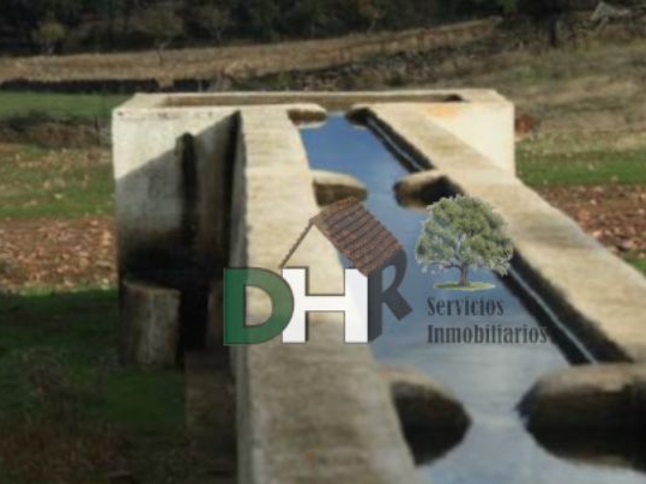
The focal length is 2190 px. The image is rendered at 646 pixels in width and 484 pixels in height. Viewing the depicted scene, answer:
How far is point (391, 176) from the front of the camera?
10.8 meters

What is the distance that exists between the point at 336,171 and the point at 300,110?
234cm

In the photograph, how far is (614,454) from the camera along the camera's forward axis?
18.3 ft

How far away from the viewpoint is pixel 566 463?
5579mm

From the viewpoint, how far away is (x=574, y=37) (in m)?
44.1

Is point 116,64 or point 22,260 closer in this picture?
point 22,260

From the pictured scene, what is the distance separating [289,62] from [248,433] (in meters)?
48.9

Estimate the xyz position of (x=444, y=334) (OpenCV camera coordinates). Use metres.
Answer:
(0.41, 0.31, 7.41)

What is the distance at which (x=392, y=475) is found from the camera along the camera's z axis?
4582mm

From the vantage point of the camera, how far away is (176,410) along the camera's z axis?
9.98 meters

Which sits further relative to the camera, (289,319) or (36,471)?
(36,471)

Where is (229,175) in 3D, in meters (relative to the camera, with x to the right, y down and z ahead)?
(-0.52, -0.37, 12.11)

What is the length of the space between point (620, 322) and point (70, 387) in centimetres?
393

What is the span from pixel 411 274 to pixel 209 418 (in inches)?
59.6

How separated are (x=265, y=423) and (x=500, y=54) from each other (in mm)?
37459

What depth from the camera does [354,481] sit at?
14.8 feet

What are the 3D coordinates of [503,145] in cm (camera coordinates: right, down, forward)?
(105, -56, 1270)

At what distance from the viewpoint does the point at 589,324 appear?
643 cm

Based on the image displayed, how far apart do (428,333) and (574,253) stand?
0.62 metres

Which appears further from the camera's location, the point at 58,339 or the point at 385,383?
the point at 58,339

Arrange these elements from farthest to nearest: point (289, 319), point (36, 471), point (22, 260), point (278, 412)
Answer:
point (22, 260), point (36, 471), point (289, 319), point (278, 412)

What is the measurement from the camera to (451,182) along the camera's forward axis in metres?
9.55

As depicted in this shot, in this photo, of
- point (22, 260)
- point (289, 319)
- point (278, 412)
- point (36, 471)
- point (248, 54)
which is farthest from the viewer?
point (248, 54)
